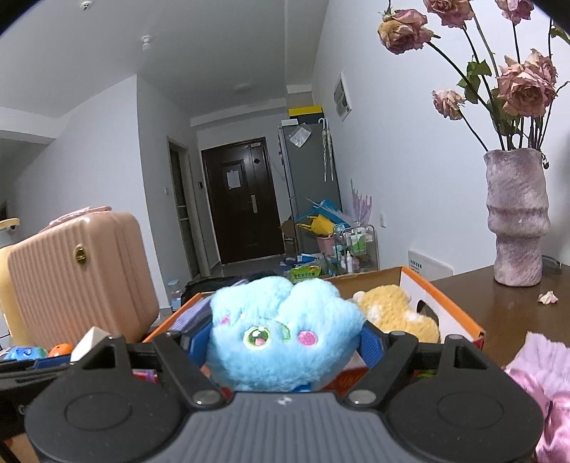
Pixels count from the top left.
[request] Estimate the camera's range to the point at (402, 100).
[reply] 1024 millimetres
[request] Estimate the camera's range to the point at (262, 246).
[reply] 4774 millimetres
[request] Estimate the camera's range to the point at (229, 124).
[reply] 4255 millimetres
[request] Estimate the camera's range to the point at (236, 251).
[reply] 4773 millimetres
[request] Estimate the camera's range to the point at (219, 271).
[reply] 4338 millimetres
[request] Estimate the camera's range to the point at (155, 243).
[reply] 2500 millimetres
